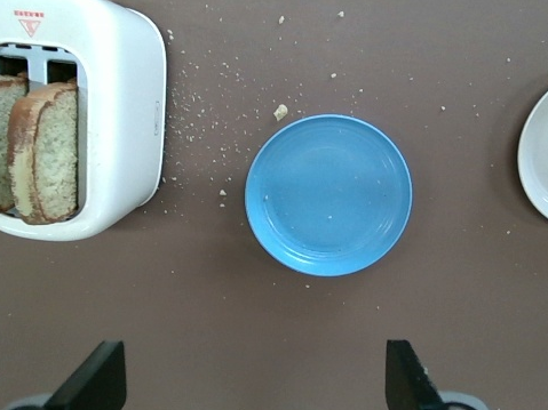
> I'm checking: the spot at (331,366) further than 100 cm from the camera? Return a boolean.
False
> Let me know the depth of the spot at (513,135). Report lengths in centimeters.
Approx. 51.8 cm
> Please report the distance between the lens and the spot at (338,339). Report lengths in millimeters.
Approx. 600 mm
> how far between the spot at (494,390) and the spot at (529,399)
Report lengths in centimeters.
Approx. 5.1 cm
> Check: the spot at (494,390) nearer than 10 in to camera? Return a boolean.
False
